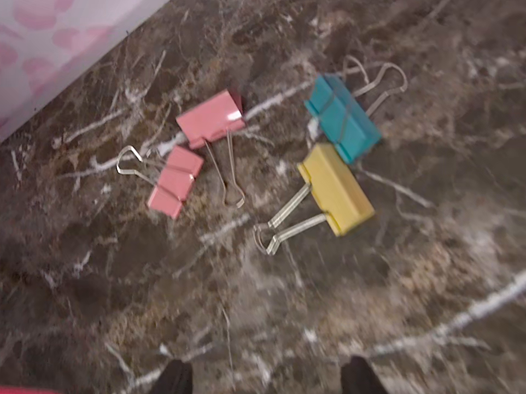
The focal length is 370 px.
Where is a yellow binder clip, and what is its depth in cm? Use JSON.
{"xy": [331, 184], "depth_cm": 23.1}
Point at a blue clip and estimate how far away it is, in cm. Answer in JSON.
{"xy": [349, 127], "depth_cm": 22.8}
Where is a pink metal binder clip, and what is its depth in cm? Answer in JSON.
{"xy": [181, 168], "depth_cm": 29.0}
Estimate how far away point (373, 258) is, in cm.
22.8
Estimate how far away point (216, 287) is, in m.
0.277
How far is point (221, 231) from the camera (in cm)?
28.0
